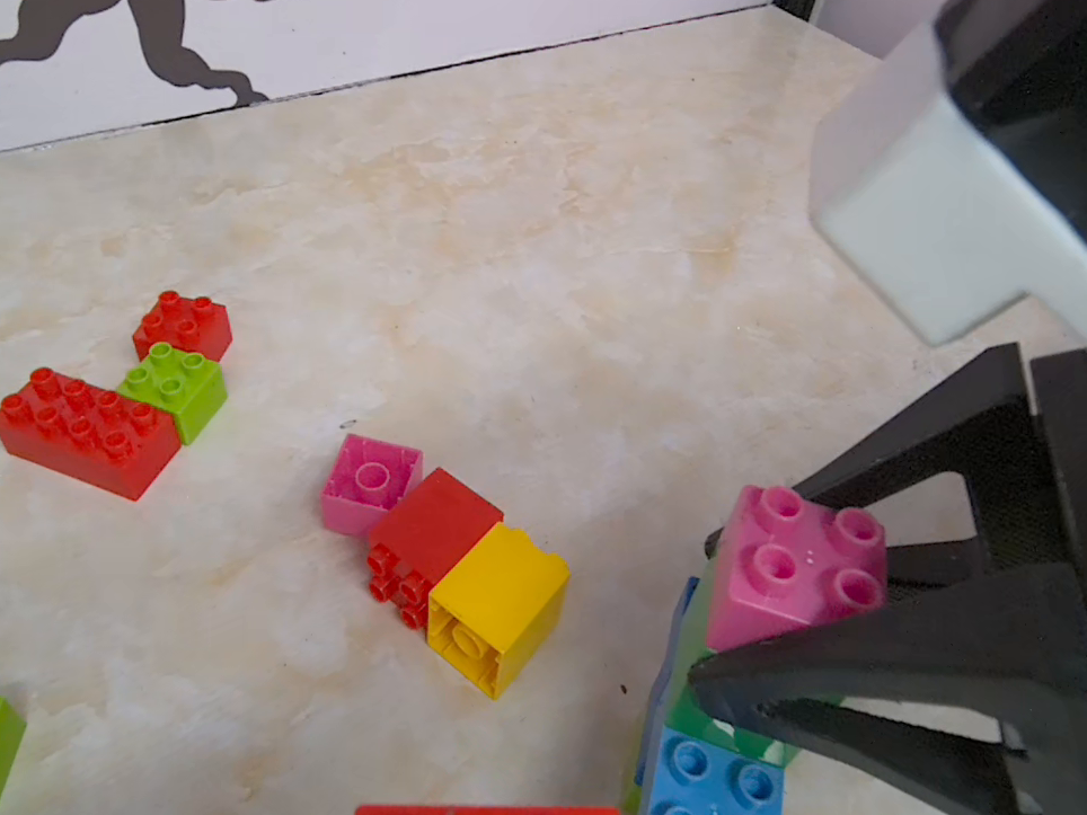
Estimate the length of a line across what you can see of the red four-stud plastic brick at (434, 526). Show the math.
Real size: about 5.0 cm
Edges: (381, 601), (464, 485)
Apparent size = sqrt((464 - 381)^2 + (601 - 485)^2) = 143 px
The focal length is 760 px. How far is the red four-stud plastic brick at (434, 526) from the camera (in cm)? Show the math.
Depth = focal length * real size / apparent size = 760 * 5.0 / 143 = 26.6 cm
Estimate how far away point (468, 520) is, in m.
0.269
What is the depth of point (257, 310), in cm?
38.4
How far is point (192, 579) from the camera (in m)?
0.282
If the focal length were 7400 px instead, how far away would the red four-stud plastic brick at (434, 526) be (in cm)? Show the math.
Depth = focal length * real size / apparent size = 7400 * 5.0 / 143 = 258.7 cm
